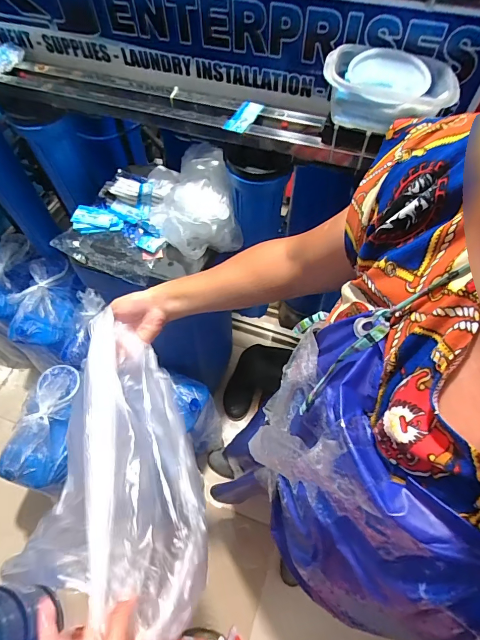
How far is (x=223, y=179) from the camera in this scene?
2.405ft

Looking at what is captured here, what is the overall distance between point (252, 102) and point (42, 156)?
0.498 m

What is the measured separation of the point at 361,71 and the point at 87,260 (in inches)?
24.53

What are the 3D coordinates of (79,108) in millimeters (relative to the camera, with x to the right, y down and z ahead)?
(-311, -410, 709)

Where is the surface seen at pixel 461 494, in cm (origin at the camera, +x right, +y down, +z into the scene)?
(12.0, 9.4, 19.8)

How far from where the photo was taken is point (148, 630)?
0.339 meters

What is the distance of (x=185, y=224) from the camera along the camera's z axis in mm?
734

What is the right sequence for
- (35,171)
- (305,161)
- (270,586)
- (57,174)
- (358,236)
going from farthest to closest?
(35,171) > (270,586) > (57,174) > (305,161) > (358,236)

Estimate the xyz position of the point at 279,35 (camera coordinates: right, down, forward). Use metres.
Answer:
(0.063, -0.463, 0.595)

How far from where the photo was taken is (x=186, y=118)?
63.6 cm

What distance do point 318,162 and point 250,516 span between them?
110.9cm

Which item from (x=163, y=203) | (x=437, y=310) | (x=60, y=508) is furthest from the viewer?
(x=163, y=203)

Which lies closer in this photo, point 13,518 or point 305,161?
point 305,161

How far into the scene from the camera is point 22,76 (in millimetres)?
739

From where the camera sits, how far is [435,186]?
0.238 metres

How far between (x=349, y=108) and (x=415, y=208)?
1.230 ft

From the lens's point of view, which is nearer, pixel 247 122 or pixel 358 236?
pixel 358 236

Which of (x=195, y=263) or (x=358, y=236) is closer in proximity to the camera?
(x=358, y=236)

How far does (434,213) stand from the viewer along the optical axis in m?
0.247

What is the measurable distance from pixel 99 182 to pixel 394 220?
897 mm

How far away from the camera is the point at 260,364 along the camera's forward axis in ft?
4.870

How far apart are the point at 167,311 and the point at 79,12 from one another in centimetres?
58.5

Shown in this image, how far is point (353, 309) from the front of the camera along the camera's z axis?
30.0cm
